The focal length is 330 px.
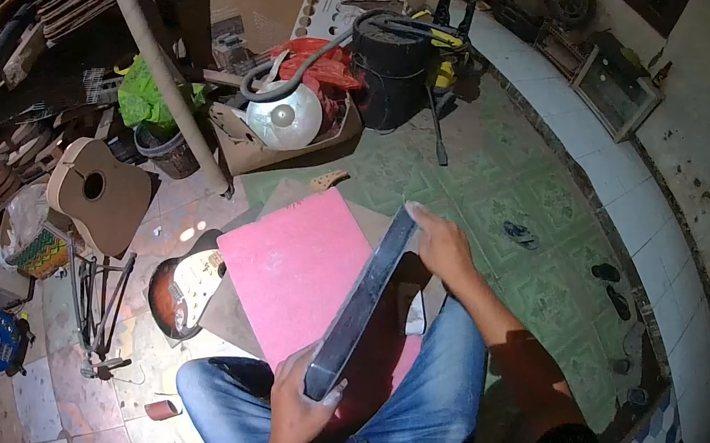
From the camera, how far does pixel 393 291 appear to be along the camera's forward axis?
28.35 inches

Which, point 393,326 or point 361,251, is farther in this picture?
point 361,251

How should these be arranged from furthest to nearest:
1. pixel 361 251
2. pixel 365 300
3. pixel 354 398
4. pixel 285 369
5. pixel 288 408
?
1. pixel 361 251
2. pixel 354 398
3. pixel 365 300
4. pixel 285 369
5. pixel 288 408

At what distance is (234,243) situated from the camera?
0.763m

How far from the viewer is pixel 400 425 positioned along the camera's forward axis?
19.32 inches

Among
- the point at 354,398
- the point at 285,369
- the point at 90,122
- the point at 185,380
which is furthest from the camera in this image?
the point at 90,122

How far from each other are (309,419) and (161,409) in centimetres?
88.7

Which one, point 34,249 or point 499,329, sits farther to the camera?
point 34,249

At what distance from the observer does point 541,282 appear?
1208 millimetres

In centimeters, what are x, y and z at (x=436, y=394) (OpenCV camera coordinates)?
(15.3, 30.8, 51.9)

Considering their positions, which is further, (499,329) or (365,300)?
(365,300)

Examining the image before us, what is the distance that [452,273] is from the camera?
460mm

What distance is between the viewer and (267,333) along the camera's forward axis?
0.672m

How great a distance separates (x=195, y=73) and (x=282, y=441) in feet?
4.792

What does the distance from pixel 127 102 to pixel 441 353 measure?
4.062 feet

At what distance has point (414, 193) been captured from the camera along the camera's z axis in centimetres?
134.6

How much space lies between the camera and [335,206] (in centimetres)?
82.2

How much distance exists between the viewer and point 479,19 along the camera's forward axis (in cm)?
189.3

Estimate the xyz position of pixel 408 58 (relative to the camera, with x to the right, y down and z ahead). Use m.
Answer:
(0.219, -0.653, 1.176)

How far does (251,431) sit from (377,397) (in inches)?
10.88

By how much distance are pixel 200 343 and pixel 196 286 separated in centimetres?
20.9

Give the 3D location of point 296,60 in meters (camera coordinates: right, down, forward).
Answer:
(-0.227, -0.677, 1.229)

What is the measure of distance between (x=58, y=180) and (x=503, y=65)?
90.60 inches
